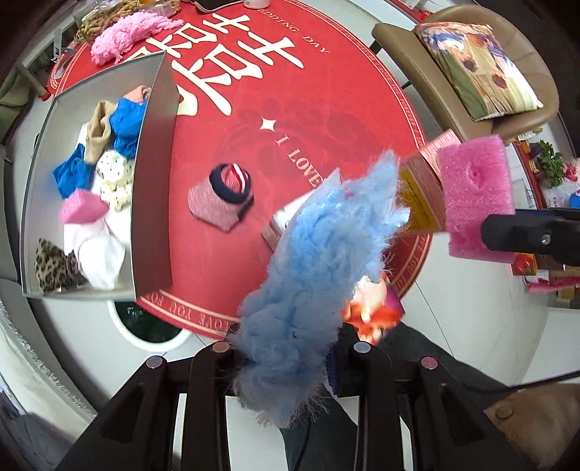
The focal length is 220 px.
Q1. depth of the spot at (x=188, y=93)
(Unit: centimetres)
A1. Approximately 25.5 cm.

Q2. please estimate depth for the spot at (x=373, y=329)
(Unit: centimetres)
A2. Approximately 19.1 cm.

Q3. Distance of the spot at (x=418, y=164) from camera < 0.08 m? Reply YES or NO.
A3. NO.

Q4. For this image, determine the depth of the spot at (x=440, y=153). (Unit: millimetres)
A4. Approximately 102 mm.

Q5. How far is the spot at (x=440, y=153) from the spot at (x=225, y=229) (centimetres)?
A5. Approximately 22.4 cm.

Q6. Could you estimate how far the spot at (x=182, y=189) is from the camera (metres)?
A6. Approximately 0.252 m.

